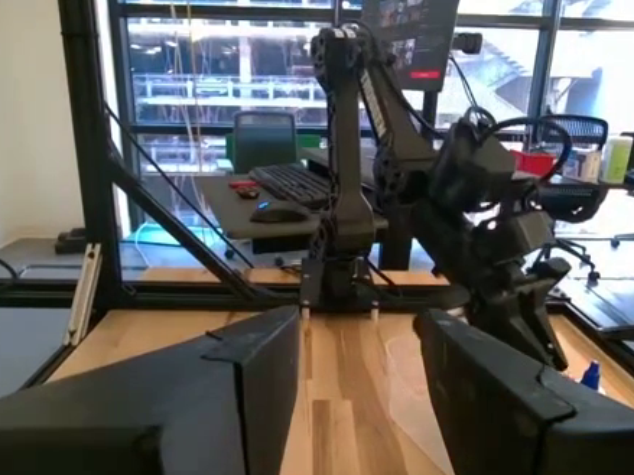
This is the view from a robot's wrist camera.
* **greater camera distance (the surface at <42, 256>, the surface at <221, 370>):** the surface at <42, 256>
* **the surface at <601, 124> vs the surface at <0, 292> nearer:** the surface at <0, 292>
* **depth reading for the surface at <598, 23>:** 3.38 meters
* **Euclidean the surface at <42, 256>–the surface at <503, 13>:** 3.70 meters
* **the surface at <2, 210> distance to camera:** 3.38 meters
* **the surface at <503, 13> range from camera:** 3.37 meters
